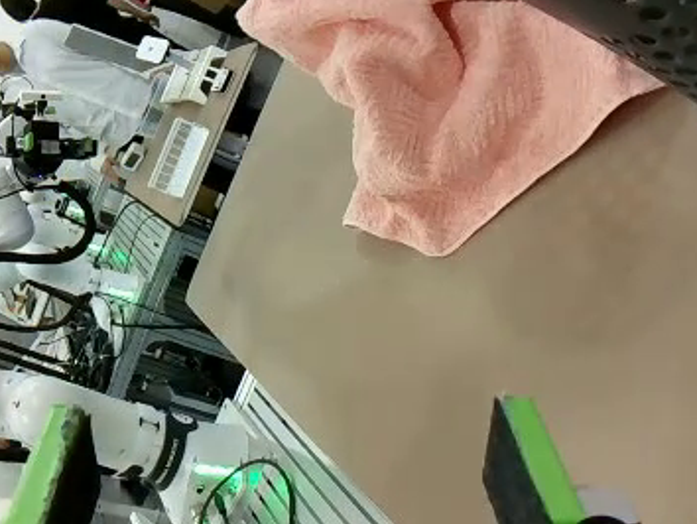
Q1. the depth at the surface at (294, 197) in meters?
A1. 0.993 meters.

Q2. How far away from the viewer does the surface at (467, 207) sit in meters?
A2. 0.647 meters.

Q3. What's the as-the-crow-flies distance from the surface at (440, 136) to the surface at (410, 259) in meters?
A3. 0.126 meters.

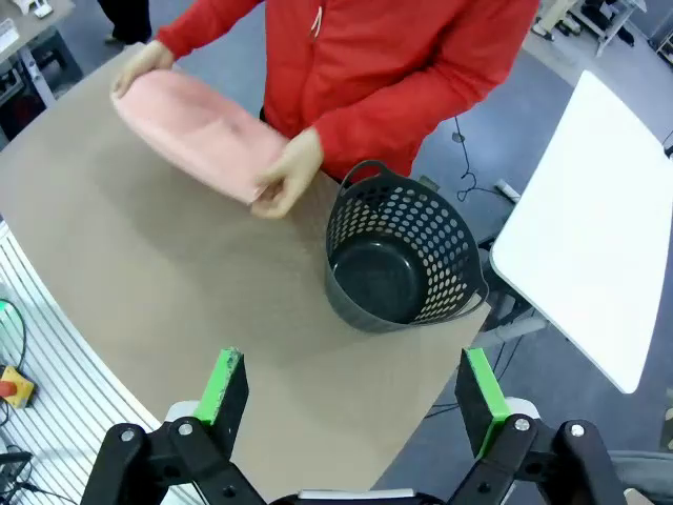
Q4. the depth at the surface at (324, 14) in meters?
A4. 0.514 meters.

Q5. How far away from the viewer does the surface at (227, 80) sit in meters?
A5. 1.950 meters.

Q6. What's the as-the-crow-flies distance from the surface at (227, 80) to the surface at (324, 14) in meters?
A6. 1.684 meters.

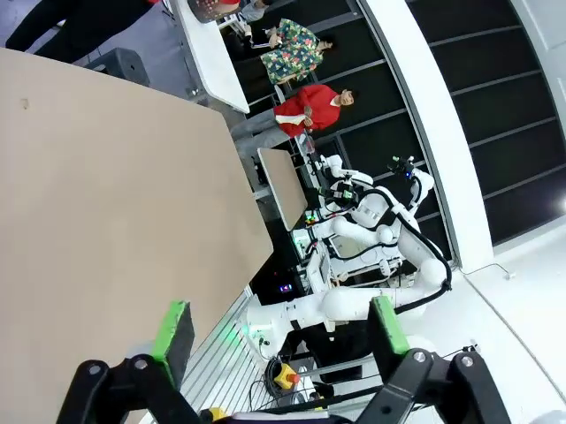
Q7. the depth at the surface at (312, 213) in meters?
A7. 2.882 meters.

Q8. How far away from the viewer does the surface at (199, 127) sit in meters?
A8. 0.942 meters.

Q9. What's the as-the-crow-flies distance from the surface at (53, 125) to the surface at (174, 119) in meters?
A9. 0.436 meters.

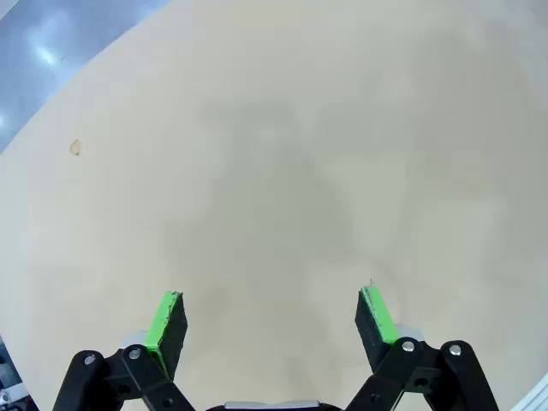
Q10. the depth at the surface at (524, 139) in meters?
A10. 0.241 meters.

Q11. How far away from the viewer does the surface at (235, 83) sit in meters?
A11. 0.274 meters.

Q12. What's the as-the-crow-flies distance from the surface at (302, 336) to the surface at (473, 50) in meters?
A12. 0.339 meters.

